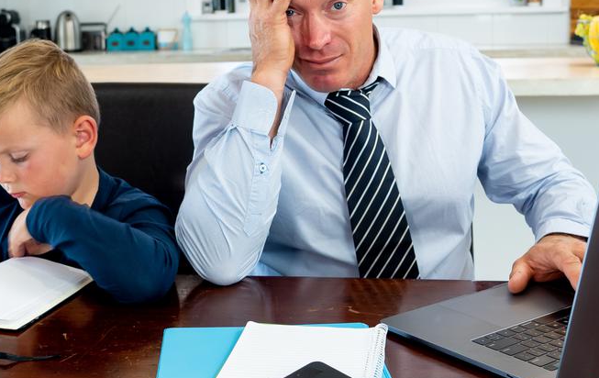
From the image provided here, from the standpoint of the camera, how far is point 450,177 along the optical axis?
153 cm

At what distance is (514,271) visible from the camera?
45.5 inches

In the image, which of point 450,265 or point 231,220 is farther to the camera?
point 450,265

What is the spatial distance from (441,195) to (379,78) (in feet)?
0.77

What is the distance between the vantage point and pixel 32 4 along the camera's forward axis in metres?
5.16

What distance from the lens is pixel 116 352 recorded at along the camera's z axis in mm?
979

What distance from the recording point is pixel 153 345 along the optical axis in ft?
3.28

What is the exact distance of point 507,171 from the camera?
5.13 ft

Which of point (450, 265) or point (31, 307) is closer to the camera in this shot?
point (31, 307)

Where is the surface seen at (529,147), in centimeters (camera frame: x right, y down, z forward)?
(41, -7, 155)

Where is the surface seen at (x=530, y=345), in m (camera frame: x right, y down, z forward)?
(0.25, 0.17, 0.95)

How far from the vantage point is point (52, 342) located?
102cm

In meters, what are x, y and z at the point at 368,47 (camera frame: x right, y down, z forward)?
(0.12, -0.25, 1.51)

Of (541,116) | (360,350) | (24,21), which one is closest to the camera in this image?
(360,350)

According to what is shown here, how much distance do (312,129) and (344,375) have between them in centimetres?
74

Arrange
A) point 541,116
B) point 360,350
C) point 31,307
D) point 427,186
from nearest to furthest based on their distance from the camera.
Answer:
point 360,350 → point 31,307 → point 427,186 → point 541,116

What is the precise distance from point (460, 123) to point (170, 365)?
81 cm

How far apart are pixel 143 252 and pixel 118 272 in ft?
0.14

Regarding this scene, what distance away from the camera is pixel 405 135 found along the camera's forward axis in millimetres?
1535

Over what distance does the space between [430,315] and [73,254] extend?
469mm

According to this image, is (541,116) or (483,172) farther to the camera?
(541,116)

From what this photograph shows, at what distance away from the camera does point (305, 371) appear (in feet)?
2.78

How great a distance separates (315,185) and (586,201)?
1.46ft
